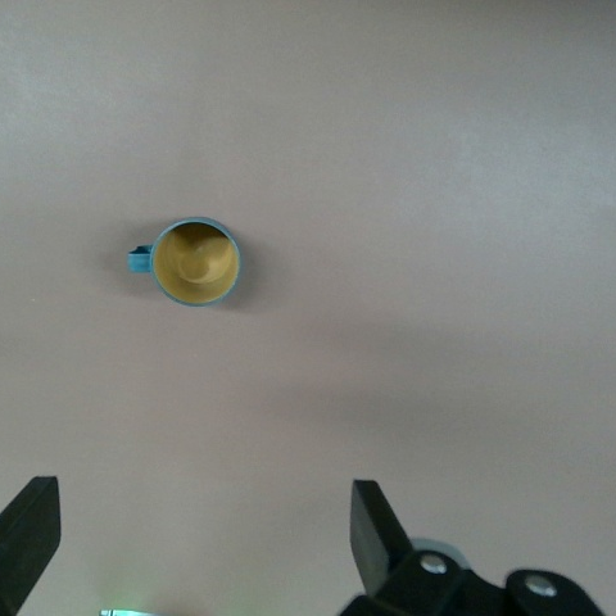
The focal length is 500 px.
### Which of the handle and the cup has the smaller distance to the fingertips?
Pretty sure it's the handle.

